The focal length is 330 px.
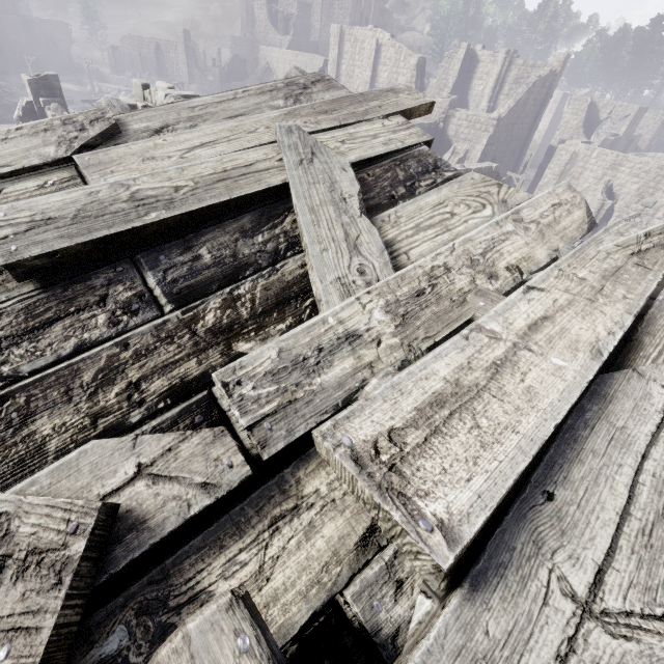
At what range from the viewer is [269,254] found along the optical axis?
246 cm

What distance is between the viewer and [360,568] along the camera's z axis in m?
1.51

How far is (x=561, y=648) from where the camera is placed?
2.85 feet

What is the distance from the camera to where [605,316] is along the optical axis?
1.86 metres

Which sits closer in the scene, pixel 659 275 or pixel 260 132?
pixel 659 275

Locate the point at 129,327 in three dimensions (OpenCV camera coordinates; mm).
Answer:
(-1241, -29, 2031)

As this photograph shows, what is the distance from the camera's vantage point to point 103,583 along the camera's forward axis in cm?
130

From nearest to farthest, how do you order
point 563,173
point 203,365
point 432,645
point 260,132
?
1. point 432,645
2. point 203,365
3. point 260,132
4. point 563,173

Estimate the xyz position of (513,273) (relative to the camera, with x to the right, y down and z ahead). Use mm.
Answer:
(1379, -447, 2529)

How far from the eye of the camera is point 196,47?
2429 inches

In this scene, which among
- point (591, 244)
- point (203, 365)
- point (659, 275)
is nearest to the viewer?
point (203, 365)

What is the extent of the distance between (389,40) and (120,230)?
4008 centimetres

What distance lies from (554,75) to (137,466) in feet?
144

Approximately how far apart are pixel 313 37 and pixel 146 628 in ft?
238

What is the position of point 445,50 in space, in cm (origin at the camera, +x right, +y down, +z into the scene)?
(2076, -5146, 6066)

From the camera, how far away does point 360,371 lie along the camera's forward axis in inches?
73.7

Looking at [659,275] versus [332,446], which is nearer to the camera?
[332,446]

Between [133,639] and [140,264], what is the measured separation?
6.61 feet

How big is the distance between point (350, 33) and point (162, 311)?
43.7 metres

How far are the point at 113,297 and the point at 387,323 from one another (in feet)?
5.75

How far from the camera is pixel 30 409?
1.73m

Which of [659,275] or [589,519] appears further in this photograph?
[659,275]

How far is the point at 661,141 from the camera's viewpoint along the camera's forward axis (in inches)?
2103
